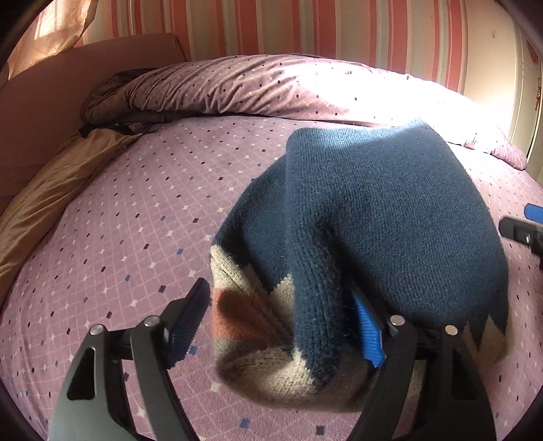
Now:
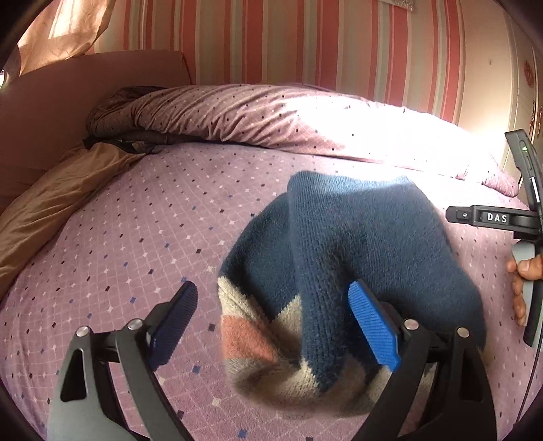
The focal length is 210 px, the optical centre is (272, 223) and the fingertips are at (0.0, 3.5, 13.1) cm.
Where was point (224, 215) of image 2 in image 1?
[223, 182]
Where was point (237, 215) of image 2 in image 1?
[236, 182]
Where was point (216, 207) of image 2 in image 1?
[214, 175]
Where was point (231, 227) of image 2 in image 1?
[231, 193]
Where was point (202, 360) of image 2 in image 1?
[199, 339]
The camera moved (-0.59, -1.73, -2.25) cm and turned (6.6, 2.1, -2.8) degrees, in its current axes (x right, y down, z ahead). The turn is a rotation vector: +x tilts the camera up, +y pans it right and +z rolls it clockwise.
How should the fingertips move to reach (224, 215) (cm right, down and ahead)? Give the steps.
Match in image 1: (223, 182)
Lens distortion: too large to triangulate
Estimated depth ~ 33.7 cm
Right of the camera = (x - centre x) * depth / focal length = (224 - 272) * 33.7 / 210 = -7.7 cm
Down from the camera = (y - centre y) * depth / focal length = (215 - 223) * 33.7 / 210 = -1.3 cm
From the fingertips = (right, down, depth) - fingertips = (-7.7, -1.3, 33.7) - (0.0, 3.5, 13.1) = (-7.7, -4.8, 20.6) cm
Would the fingertips close on that exact spot? no
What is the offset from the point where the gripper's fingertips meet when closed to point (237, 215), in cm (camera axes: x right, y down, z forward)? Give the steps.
Match in image 1: (236, 182)
Lens distortion: too large to triangulate
Estimated depth ~ 33.8 cm
Right of the camera = (x - centre x) * depth / focal length = (237 - 272) * 33.8 / 210 = -5.6 cm
Down from the camera = (y - centre y) * depth / focal length = (215 - 223) * 33.8 / 210 = -1.3 cm
From the fingertips = (right, down, depth) - fingertips = (-5.6, -1.3, 33.8) - (0.0, 3.5, 13.1) = (-5.6, -4.8, 20.7) cm
Would the fingertips close on that exact spot? no
